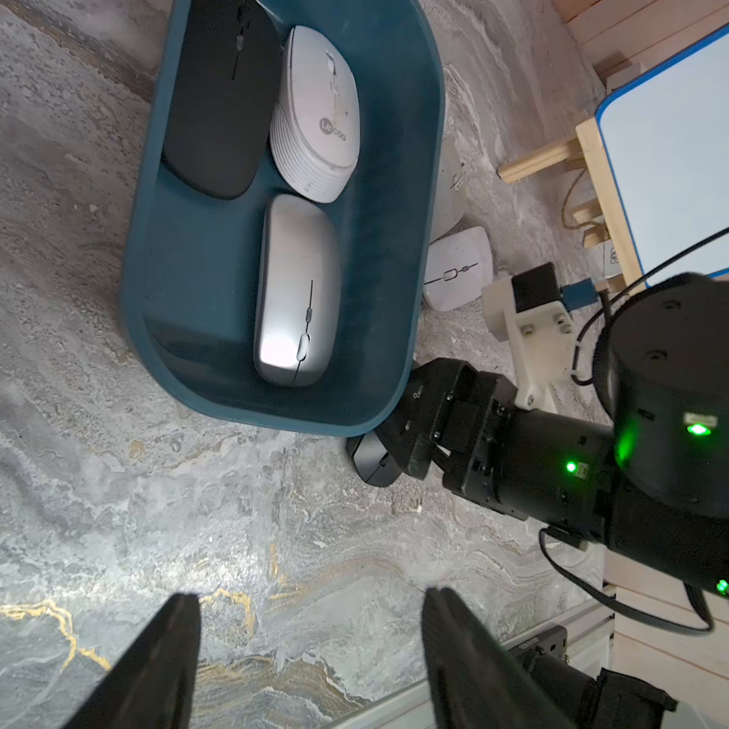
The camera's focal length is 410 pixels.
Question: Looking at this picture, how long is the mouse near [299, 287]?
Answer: approximately 0.107 m

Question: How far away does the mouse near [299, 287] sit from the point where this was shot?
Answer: approximately 0.237 m

